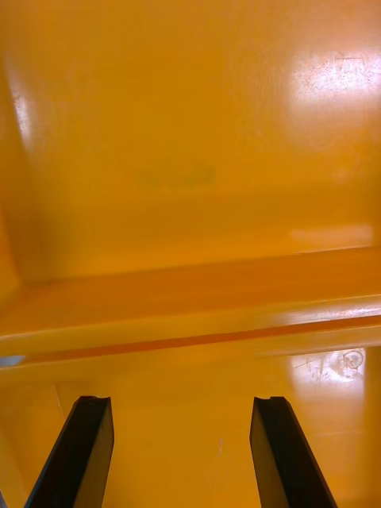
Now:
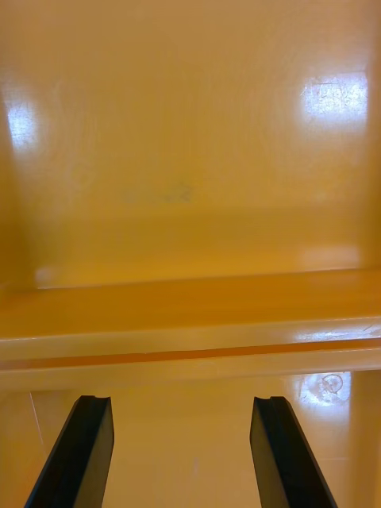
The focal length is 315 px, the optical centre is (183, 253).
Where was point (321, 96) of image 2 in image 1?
[343, 71]
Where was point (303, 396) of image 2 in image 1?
[325, 373]
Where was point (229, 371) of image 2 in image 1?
[264, 351]
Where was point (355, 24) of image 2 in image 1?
out of view
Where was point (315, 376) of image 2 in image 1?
[336, 353]
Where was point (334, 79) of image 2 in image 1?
[357, 54]
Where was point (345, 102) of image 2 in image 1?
[368, 77]
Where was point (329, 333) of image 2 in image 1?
[361, 309]
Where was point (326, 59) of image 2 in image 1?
[349, 32]
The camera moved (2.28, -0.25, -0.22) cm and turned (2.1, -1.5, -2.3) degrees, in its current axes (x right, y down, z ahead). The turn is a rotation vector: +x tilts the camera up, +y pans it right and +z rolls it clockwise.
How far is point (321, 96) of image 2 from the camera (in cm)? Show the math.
In image 1: (343, 71)
Lens distortion: small
With the camera's turn undone = (343, 71) rotated by (-2.1, 1.5, 2.3) degrees = (357, 90)
Shift in x = 357 − 321 = 36 px
Pixels from centre = 357 − 183 = 174 px
Depth = (focal length × move right − pixels from centre × move ahead) / shift = (315 × 2.28 − 174 × (-0.22)) / 36 = (718.2 − (-38.28)) / 36 = 756.48 / 36 = 21.0 cm
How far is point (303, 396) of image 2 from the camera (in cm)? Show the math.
In image 1: (325, 373)
Lens distortion: small
With the camera's turn undone = (325, 373) rotated by (-2.1, 1.5, 2.3) degrees = (332, 394)
Shift in x = 332 − 303 = 29 px
Pixels from centre = 332 − 183 = 149 px
Depth = (focal length × move right − pixels from centre × move ahead) / shift = (315 × 2.28 − 149 × (-0.22)) / 29 = (718.2 − (-32.78)) / 29 = 750.98 / 29 = 25.9 cm
